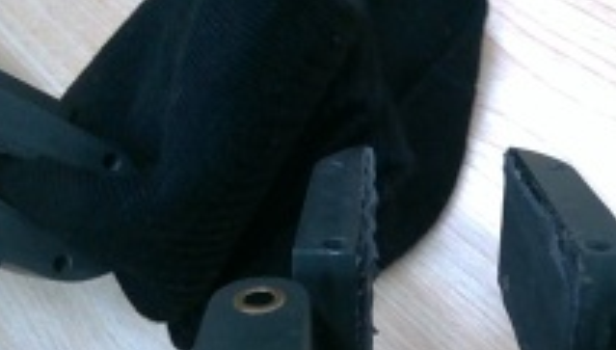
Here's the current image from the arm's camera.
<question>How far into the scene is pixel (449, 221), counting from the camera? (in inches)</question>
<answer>About 5.3 inches.</answer>
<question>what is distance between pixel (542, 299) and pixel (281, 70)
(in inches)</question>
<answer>About 2.0 inches.</answer>
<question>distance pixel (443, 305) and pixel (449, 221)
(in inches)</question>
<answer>About 0.7 inches.</answer>
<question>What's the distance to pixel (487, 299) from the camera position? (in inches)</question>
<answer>About 5.2 inches.</answer>
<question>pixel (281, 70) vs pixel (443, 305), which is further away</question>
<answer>Pixel (443, 305).</answer>
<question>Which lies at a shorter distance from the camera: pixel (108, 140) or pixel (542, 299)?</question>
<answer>Pixel (542, 299).</answer>
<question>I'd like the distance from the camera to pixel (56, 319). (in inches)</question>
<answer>About 6.5 inches.</answer>
